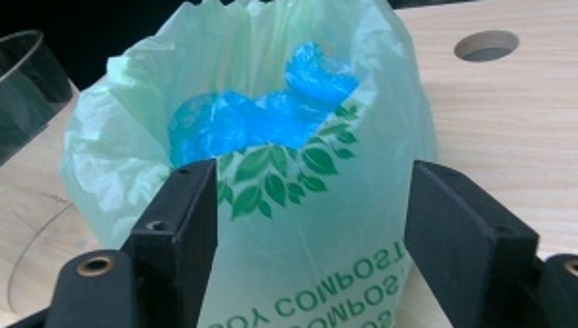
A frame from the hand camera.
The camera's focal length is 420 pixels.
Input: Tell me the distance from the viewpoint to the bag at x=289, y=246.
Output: 138 mm
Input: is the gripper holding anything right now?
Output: No, nothing gripped
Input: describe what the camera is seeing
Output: An open pale green compost bag with blue plastic inside sits on a light wood surface between two black gripper fingers, with a clear container at the left edge.
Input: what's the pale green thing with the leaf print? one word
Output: Bag
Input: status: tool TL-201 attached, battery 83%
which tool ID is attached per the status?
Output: TL-201
